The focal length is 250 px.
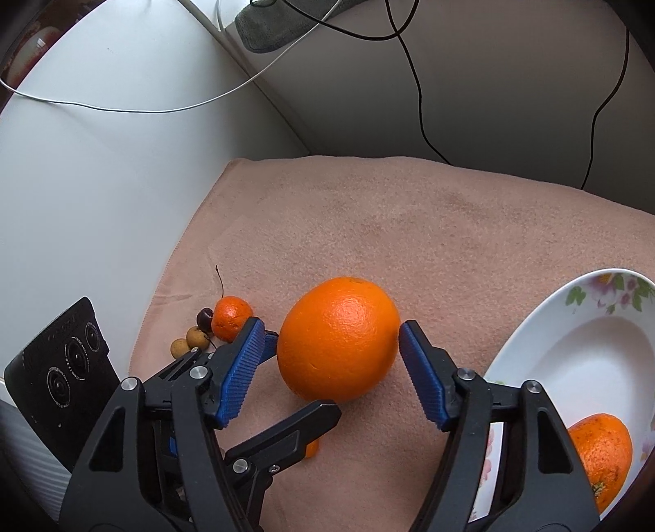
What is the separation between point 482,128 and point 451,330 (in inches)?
10.27

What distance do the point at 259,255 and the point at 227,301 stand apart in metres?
0.061

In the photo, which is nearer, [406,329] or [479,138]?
[406,329]

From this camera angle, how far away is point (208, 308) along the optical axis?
22.9 centimetres

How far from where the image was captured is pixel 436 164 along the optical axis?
0.190 meters

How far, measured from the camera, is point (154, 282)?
30.2cm

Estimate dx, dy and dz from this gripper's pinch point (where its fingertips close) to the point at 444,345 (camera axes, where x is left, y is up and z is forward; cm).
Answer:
(-6.8, -1.6, 0.5)

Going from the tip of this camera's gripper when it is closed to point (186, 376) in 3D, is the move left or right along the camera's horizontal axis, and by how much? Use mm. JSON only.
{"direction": "left", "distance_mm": 49}

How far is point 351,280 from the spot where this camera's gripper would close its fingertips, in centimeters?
2.7

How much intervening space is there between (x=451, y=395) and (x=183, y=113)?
0.412m

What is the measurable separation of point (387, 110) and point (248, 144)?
0.764 feet

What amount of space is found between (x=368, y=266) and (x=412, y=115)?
0.238m

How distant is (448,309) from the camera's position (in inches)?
5.60

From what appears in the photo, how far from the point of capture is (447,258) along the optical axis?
15.5 centimetres

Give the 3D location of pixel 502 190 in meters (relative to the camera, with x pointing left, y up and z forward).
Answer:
(-0.131, 0.051, 0.153)

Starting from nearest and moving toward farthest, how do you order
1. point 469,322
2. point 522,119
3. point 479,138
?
point 469,322
point 522,119
point 479,138

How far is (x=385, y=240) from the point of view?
7.17 inches

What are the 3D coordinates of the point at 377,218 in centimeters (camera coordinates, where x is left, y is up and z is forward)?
(-3.7, 3.1, 19.1)

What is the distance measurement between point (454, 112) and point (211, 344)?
1.256 ft

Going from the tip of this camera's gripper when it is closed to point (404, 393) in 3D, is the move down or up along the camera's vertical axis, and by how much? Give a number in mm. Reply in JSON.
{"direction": "down", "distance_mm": 45}

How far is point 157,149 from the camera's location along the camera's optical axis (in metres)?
0.261

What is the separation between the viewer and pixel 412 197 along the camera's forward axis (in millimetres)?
186

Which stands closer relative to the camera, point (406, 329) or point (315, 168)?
point (406, 329)

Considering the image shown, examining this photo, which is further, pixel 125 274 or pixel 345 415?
pixel 125 274

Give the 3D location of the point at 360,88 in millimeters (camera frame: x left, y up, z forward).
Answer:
(-42, 228, 282)

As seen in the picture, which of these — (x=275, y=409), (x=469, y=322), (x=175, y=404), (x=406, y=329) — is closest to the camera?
(x=175, y=404)

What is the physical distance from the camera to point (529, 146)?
0.219 metres
